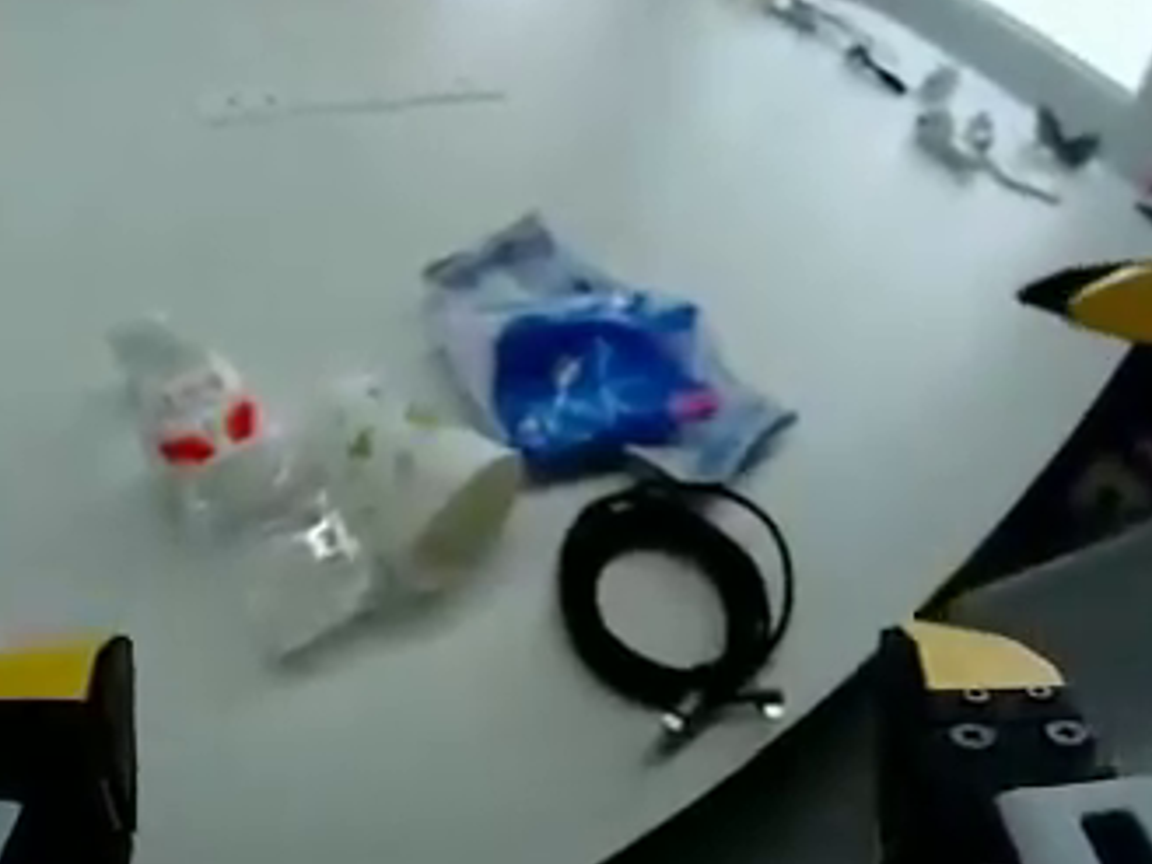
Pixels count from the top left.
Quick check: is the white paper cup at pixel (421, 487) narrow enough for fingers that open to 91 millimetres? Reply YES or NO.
YES

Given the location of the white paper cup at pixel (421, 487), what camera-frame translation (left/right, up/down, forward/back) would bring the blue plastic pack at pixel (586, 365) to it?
left by 78 millimetres, down by 41 millimetres, back by 112 millimetres

